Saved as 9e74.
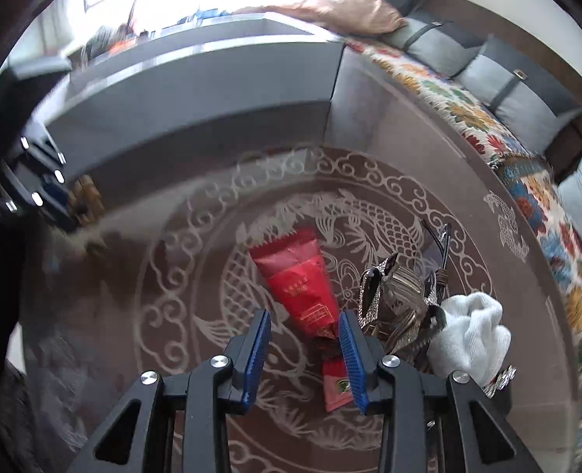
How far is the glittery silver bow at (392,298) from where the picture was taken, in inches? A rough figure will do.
5

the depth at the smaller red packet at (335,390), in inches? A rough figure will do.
5

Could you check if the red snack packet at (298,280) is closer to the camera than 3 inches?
no

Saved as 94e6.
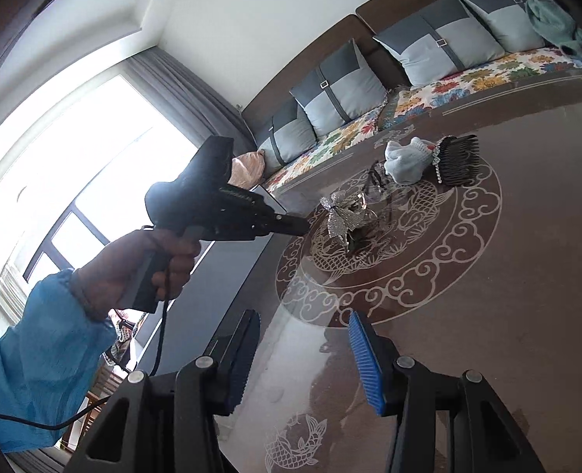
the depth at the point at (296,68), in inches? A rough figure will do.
53

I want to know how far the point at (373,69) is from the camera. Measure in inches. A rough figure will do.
42

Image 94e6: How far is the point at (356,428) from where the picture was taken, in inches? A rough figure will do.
5

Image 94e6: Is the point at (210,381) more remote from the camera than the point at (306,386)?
no

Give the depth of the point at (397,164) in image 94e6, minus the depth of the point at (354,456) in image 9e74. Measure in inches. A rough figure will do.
7

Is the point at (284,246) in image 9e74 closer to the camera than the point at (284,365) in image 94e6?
yes

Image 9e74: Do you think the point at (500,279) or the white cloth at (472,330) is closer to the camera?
white cloth at (472,330)

